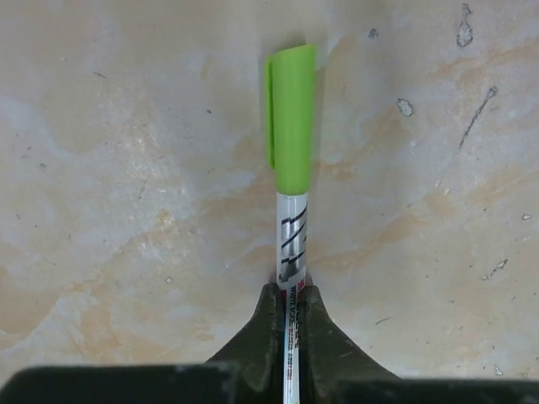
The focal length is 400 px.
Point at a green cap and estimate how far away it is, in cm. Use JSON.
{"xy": [289, 66], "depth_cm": 10.7}
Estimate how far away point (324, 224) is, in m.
0.138
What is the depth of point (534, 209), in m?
0.133
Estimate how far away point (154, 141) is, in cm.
12.6
